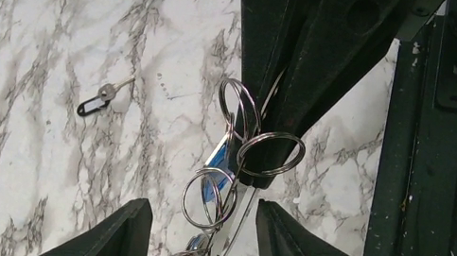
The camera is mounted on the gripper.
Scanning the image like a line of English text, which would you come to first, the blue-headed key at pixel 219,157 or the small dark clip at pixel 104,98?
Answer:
the small dark clip
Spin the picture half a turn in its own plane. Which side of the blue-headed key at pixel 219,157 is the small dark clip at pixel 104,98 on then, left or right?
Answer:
right
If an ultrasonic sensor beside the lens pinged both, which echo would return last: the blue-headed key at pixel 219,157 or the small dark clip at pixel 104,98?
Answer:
the small dark clip
